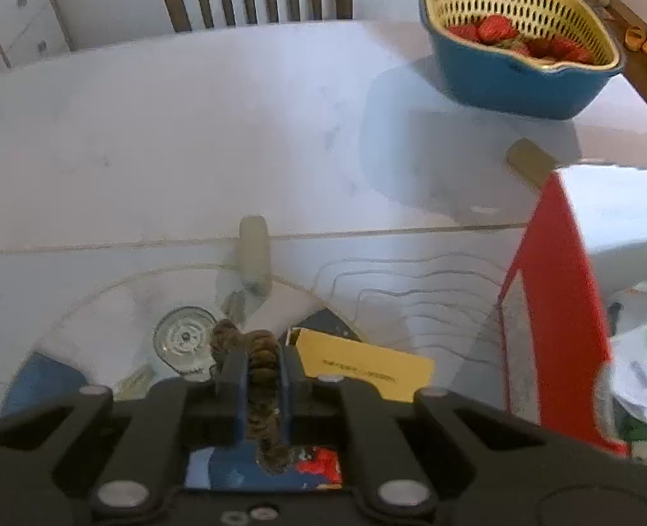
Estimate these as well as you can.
does point (247,41) sit further than 800 millimetres away from the lens
(Y/N) N
Depth to point (29,255), please. Answer in millimeters. Number only. 300
what's the real distance point (268,212) to point (532,22)
Answer in millimeters. Number only. 330
distance camera point (600,98)
Answer in millimeters. Number only. 388
From this vantage point, how far off is point (532,22)? Answer in millimeters. Number only. 395
Given 120 millimetres, is point (6,288) nearer the camera than that? (Y/N) N
